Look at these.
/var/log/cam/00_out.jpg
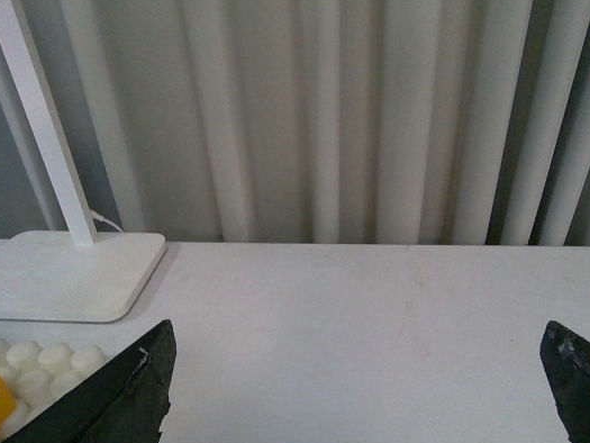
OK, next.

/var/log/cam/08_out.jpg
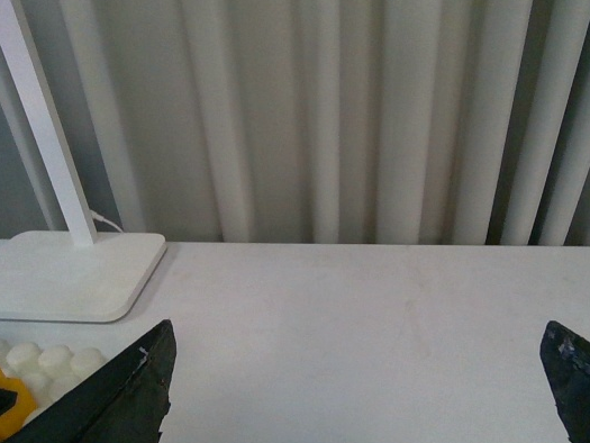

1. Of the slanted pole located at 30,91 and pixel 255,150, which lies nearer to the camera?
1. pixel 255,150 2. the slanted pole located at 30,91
2.
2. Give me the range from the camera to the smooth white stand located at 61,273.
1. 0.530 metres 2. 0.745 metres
1.
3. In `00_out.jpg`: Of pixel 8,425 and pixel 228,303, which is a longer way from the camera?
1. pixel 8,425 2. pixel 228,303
2.
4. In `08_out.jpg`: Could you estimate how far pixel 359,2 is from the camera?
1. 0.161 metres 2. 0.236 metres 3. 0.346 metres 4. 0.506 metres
4.
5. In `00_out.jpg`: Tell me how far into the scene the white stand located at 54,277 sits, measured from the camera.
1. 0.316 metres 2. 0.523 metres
2.
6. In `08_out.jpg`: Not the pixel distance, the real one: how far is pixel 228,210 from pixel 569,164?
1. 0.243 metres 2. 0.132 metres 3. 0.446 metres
3.
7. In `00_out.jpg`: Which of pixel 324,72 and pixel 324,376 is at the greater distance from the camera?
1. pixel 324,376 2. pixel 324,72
2.
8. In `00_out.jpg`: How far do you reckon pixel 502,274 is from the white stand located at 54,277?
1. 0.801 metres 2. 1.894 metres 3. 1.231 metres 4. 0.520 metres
4.
